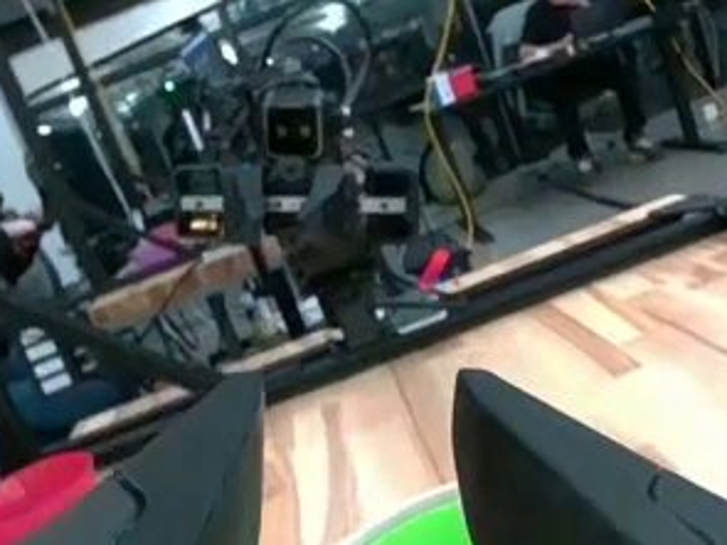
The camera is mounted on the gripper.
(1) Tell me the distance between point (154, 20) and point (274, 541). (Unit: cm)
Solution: 387.0 centimeters.
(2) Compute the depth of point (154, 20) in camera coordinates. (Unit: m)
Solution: 3.979 meters.
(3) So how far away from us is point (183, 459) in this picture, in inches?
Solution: 3.0 inches.
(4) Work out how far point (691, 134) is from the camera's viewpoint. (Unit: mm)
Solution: 4387 millimeters.
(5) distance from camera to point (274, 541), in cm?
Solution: 52.8 centimeters.
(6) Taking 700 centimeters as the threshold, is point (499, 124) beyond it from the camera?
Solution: No.
